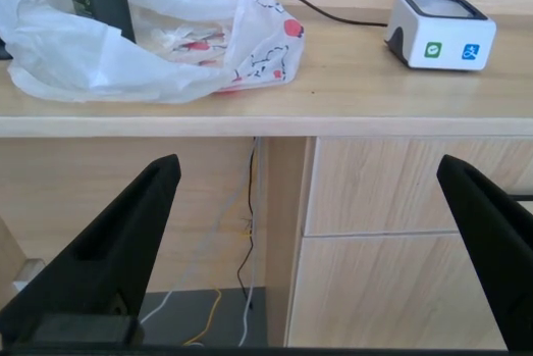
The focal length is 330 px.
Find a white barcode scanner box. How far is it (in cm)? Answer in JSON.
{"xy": [440, 35], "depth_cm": 37.5}
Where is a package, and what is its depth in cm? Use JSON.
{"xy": [191, 39], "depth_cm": 38.6}
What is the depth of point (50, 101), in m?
0.298
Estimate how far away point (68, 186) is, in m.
0.860
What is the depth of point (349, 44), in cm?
44.3
